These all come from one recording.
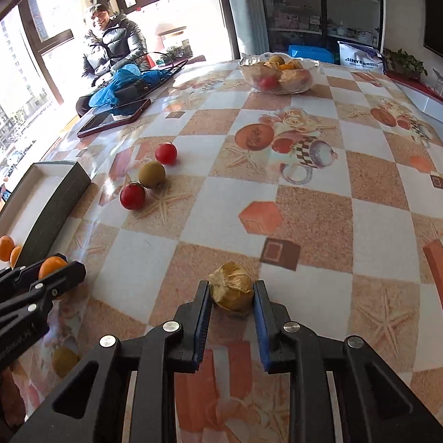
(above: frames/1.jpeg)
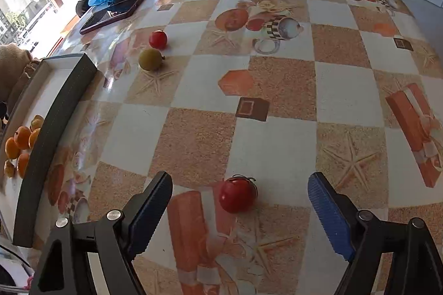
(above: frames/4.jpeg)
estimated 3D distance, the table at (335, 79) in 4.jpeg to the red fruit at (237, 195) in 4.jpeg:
131 mm
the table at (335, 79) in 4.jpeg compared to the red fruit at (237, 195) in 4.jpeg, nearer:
the red fruit
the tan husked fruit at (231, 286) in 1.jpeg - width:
22 mm
